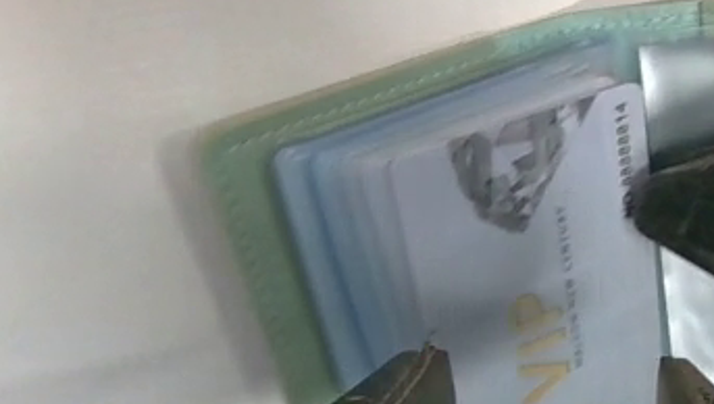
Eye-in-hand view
point <298, 28> distance to camera	16.2 centimeters
point <531, 357> depth value	19.3 centimeters
point <198, 7> range from camera	15.6 centimeters
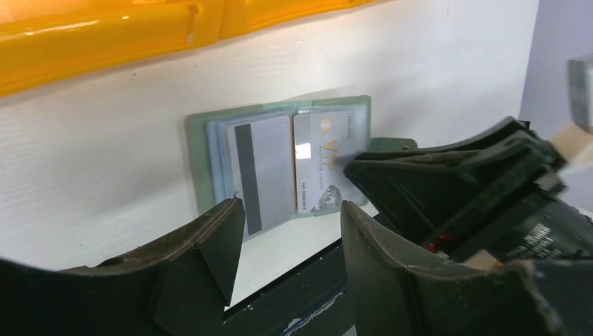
point <343, 167> distance to camera	26.8 centimeters
point <505, 114> depth value	54.9 centimeters
point <388, 250> range from camera	8.3 centimeters
